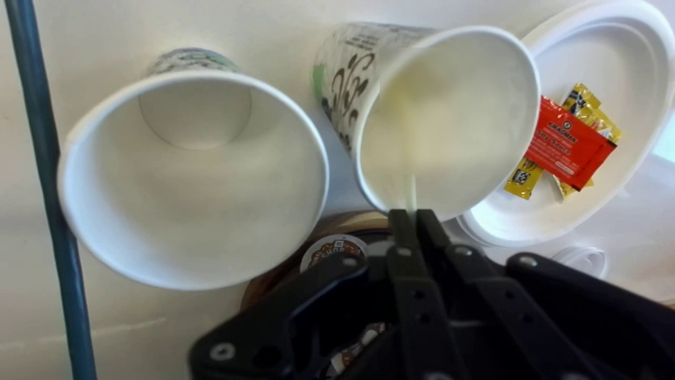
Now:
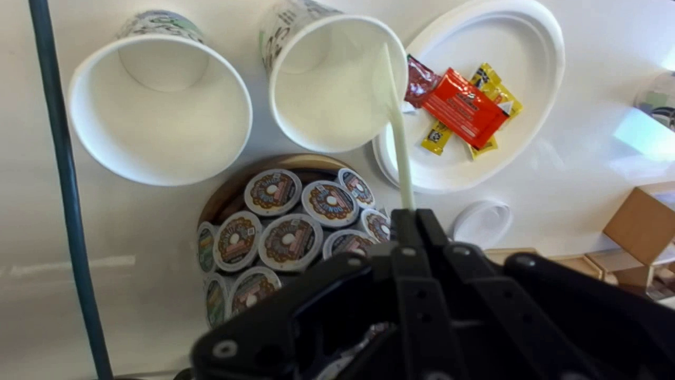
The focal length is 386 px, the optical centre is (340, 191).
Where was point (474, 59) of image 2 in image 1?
[567, 80]
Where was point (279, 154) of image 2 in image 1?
[339, 213]
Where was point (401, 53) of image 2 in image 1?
[533, 74]
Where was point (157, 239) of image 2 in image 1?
[191, 328]
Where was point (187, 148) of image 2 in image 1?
[232, 225]
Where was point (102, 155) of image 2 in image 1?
[114, 254]
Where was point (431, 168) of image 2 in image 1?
[515, 214]
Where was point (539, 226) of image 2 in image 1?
[634, 271]
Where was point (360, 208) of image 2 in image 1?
hidden
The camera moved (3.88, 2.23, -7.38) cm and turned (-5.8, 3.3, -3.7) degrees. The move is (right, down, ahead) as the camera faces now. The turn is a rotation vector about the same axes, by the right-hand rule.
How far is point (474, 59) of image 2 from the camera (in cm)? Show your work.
Match in image 1: (567, 80)
Lens distortion: small
With the camera's turn undone = (567, 80) rotated by (5.8, -3.3, 3.7) degrees = (553, 55)
Shift in x = 553 − 474 = 79 px
Pixels from centre = 553 − 340 = 213 px
Depth = (focal length × move right − pixels from centre × move ahead) ÷ shift = (386 × 3.88 − 213 × (-7.38)) ÷ 79 = (1497.68 − (-1571.94)) ÷ 79 = 3069.62 ÷ 79 = 38.9 cm
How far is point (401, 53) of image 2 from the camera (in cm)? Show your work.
Match in image 1: (533, 74)
Lens distortion: small
With the camera's turn undone = (533, 74) rotated by (5.8, -3.3, 3.7) degrees = (520, 46)
Shift in x = 520 − 401 = 119 px
Pixels from centre = 520 − 340 = 180 px
Depth = (focal length × move right − pixels from centre × move ahead) ÷ shift = (386 × 3.88 − 180 × (-7.38)) ÷ 119 = (1497.68 − (-1328.4)) ÷ 119 = 2826.08 ÷ 119 = 23.7 cm
